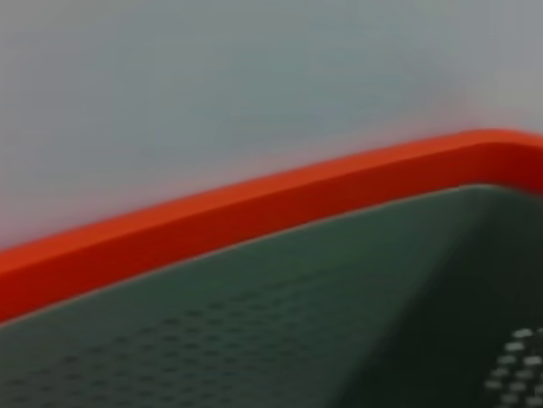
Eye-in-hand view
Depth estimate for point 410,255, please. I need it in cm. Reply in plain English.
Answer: Its depth is about 33.2 centimetres.
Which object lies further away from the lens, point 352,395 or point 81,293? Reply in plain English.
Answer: That's point 352,395.
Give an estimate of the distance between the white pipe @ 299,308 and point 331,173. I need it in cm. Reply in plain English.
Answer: No white pipe in view, so I can't say.
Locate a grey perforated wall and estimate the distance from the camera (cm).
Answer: 209,369, 30.7 centimetres
